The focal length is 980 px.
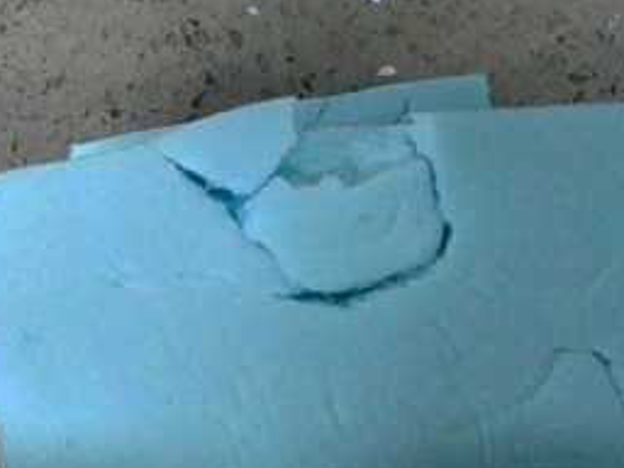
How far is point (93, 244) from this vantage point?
0.226 feet

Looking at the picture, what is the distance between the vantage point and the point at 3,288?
6.9 centimetres

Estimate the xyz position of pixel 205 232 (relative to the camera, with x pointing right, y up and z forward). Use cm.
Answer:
(-0.7, 0.0, 6.9)

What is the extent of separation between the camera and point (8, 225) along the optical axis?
0.226ft

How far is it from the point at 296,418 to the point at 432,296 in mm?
13

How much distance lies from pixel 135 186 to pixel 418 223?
0.79 inches

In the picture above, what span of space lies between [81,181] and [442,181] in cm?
2.5

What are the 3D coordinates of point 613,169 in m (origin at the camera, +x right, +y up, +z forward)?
(0.021, 0.004, 0.069)

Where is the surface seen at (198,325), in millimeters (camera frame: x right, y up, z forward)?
(-8, -7, 68)

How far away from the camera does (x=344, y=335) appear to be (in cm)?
6.8

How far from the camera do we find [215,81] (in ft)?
0.64

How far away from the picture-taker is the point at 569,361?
68mm

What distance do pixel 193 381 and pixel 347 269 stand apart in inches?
0.53

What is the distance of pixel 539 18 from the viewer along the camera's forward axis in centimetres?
20.0

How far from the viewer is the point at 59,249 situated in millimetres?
69

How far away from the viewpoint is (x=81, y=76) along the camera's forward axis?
19.5 centimetres
